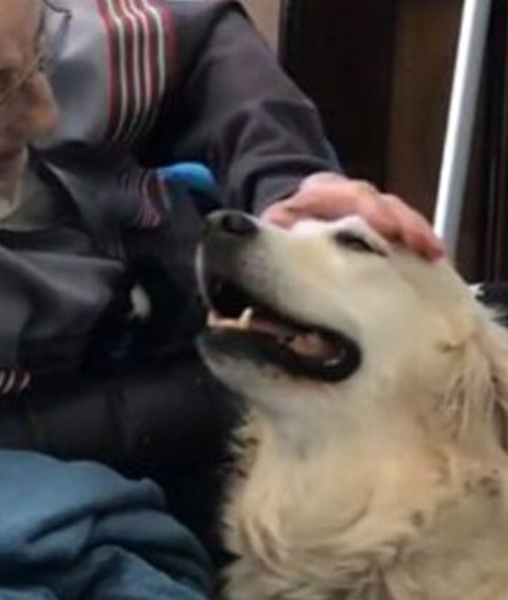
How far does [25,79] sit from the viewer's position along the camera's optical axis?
1537mm

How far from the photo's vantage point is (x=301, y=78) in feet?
9.01

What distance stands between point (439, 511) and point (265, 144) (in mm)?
437

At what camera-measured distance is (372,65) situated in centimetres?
277

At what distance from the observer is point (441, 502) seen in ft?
4.83

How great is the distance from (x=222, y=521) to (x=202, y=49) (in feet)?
1.53

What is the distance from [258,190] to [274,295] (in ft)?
0.98

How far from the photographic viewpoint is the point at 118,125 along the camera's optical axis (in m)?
1.76

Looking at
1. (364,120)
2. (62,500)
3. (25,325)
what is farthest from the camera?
(364,120)

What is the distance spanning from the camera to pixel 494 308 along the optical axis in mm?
1837

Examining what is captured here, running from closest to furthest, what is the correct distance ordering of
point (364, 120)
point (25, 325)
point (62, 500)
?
point (62, 500) → point (25, 325) → point (364, 120)

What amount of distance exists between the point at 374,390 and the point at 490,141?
147 cm

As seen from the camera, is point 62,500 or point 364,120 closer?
point 62,500

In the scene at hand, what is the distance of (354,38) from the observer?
275 centimetres

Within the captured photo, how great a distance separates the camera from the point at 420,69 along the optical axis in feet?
9.22

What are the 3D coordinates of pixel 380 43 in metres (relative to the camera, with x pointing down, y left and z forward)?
(-0.35, -0.17, 2.77)

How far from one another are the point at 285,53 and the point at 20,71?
1.22m

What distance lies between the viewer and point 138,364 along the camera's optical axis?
1.67 metres

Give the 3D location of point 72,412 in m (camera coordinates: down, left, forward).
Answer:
(0.09, 0.14, 1.59)

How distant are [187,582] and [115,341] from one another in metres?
0.36

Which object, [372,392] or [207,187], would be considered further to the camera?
[207,187]

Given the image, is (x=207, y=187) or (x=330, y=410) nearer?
(x=330, y=410)

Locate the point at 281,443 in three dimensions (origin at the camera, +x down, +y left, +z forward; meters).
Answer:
(0.11, -0.02, 1.54)
